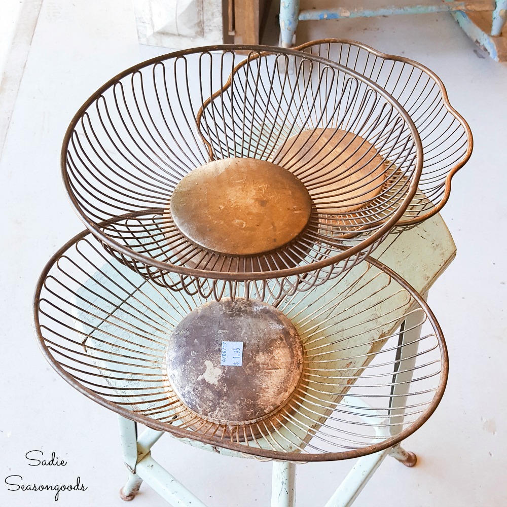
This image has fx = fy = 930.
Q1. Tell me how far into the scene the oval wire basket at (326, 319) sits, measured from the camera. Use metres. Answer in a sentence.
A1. The estimated depth of the oval wire basket at (326, 319) from the camera is 0.783 metres.

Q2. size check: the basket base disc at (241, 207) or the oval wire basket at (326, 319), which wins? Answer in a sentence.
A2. Size-wise, of the basket base disc at (241, 207) and the oval wire basket at (326, 319), the bigger one is the oval wire basket.

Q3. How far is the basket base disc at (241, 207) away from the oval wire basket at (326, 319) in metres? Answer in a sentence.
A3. Taking depth into account, the basket base disc at (241, 207) and the oval wire basket at (326, 319) are 0.175 metres apart.

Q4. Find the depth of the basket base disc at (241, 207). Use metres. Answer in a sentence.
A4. As far as I can tell, the basket base disc at (241, 207) is 0.649 metres from the camera.

